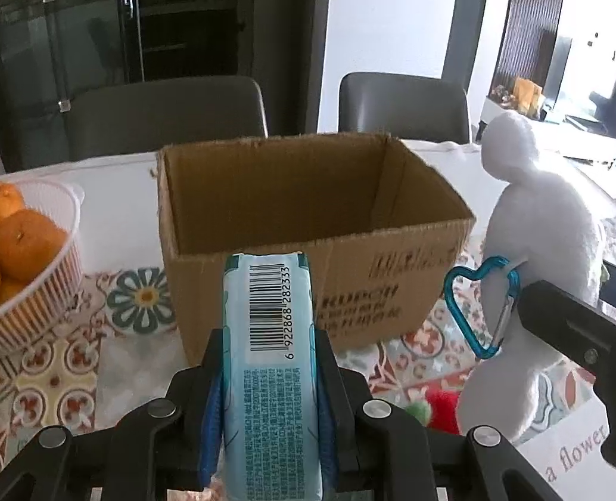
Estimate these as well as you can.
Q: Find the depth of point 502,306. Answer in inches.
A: 4.9
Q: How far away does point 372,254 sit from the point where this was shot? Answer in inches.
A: 9.8
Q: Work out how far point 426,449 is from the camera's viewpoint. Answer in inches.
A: 2.6
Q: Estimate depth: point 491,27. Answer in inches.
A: 87.9
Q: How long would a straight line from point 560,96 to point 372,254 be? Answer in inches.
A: 137.3
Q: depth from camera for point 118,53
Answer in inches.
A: 45.8
